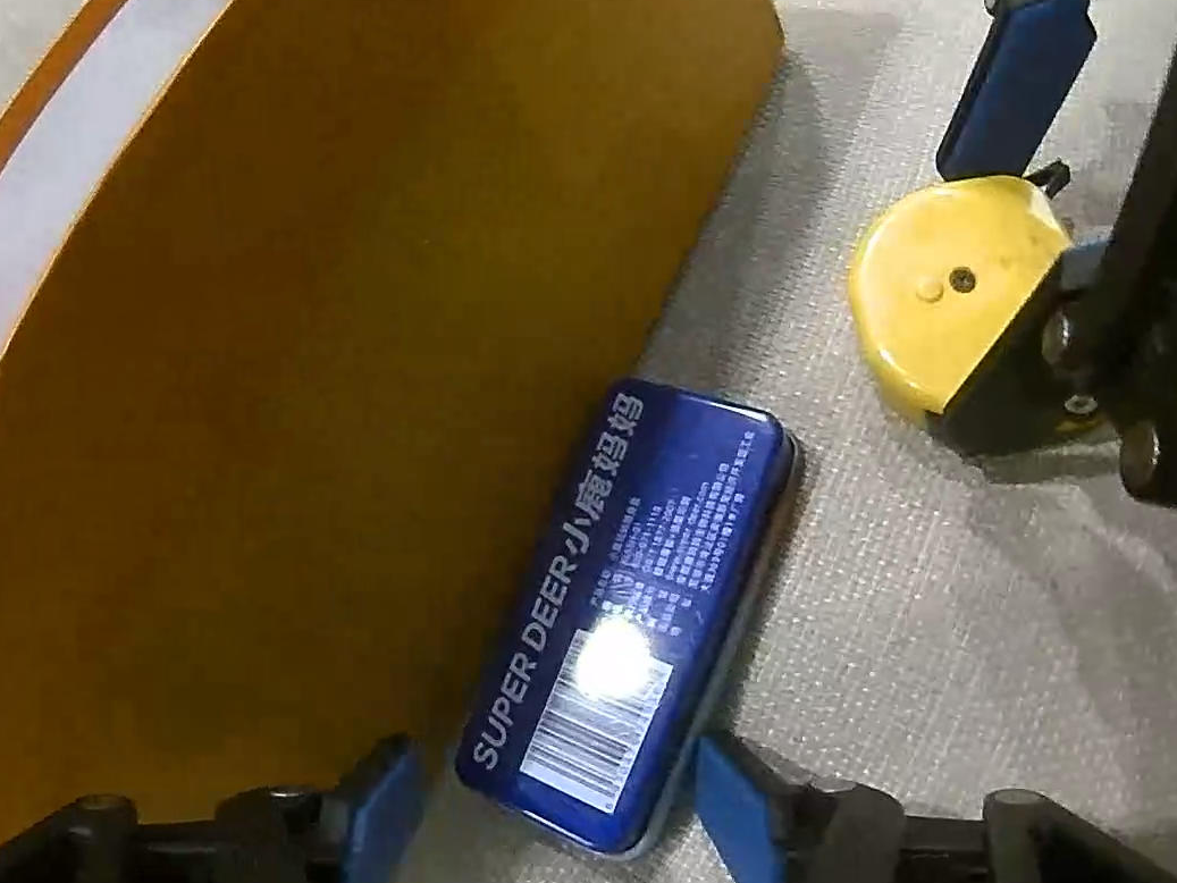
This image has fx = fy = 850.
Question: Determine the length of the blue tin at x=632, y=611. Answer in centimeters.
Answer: Around 8.2 cm

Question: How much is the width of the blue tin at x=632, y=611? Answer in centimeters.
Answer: Around 4.1 cm

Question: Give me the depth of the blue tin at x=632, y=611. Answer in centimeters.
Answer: Around 14.4 cm

